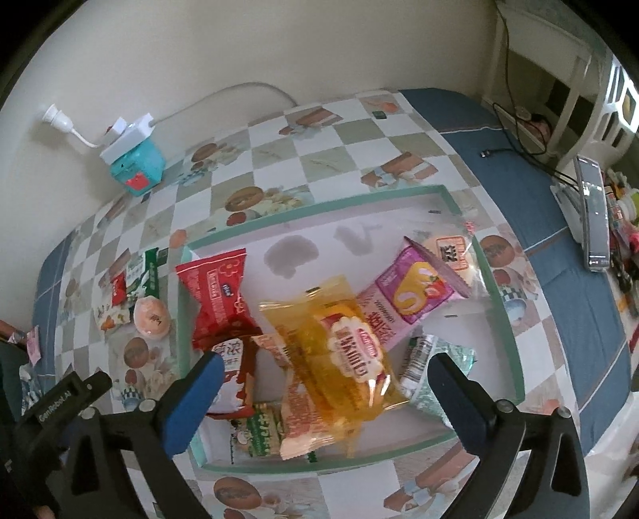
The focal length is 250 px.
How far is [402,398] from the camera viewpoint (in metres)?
0.158

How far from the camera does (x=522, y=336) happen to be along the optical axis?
185 mm

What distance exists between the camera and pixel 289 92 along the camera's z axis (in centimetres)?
34.3

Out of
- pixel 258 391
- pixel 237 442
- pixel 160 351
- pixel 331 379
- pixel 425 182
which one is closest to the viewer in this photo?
pixel 331 379

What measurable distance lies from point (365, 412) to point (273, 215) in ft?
0.632

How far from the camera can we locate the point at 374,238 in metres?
0.243

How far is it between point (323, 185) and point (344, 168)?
4.0 centimetres

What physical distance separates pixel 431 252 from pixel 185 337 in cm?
23.4

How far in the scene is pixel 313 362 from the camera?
0.487ft

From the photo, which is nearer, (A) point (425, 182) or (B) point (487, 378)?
(B) point (487, 378)

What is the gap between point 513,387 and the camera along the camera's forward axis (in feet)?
0.514

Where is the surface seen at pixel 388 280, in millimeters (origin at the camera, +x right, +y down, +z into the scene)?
(45, -1, 167)

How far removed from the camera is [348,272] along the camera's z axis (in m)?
0.233

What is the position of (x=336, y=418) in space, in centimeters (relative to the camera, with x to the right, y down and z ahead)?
(0.8, 8.9, 14.3)

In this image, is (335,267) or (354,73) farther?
(354,73)

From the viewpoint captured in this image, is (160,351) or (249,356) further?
(160,351)

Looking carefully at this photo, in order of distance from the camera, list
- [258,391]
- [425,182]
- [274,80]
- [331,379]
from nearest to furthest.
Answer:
[331,379] → [258,391] → [425,182] → [274,80]

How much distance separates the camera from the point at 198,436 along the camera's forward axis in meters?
0.172

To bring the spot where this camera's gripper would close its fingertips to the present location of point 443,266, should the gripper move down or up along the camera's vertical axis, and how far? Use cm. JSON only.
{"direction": "up", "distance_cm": 4.7}

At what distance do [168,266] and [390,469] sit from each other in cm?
33.2

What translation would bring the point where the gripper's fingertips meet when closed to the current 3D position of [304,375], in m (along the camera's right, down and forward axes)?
(-0.014, 0.025, 0.024)

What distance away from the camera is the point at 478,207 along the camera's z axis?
0.806 feet

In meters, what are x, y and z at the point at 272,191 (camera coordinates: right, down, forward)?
(-0.064, -0.113, 0.289)

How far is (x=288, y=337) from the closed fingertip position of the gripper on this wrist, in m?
0.040

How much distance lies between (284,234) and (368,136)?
0.664 ft

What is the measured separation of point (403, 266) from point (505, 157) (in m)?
0.319

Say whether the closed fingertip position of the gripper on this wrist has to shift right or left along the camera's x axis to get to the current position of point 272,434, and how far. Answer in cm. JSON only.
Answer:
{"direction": "left", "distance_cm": 4.2}
